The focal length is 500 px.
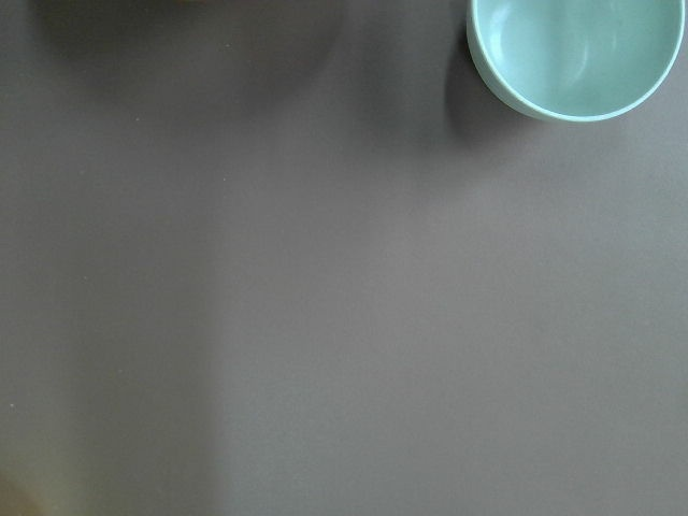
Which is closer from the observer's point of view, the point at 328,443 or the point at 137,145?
the point at 137,145

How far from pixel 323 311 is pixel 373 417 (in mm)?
83

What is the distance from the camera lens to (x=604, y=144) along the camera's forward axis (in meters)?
0.356

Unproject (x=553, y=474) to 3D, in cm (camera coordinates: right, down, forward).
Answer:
(15.2, 16.0, 36.3)

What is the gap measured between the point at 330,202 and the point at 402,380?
13.3 centimetres

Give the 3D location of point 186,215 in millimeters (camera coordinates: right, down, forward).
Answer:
(-105, -27, 328)

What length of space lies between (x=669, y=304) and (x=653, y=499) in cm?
14.8

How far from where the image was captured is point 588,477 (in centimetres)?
36.6

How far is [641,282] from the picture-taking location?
36.3 cm

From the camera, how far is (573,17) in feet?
1.121

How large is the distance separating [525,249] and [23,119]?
0.345m

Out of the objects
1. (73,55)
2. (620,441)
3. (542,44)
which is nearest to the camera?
(73,55)

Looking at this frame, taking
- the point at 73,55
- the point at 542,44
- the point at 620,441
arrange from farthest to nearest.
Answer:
the point at 620,441 → the point at 542,44 → the point at 73,55

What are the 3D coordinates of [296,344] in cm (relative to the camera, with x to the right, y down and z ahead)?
(-3.4, 6.0, 33.9)

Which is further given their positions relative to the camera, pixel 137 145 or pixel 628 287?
pixel 628 287

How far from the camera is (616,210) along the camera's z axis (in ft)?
1.177

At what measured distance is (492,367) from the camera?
35.5 cm

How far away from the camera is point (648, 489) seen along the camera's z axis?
37.2cm

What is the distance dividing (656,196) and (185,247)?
13.23 inches

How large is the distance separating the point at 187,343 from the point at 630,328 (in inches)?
12.45

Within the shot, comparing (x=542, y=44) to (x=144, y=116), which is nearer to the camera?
(x=144, y=116)

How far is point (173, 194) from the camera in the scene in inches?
12.85

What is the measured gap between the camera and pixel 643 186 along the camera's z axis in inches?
14.18
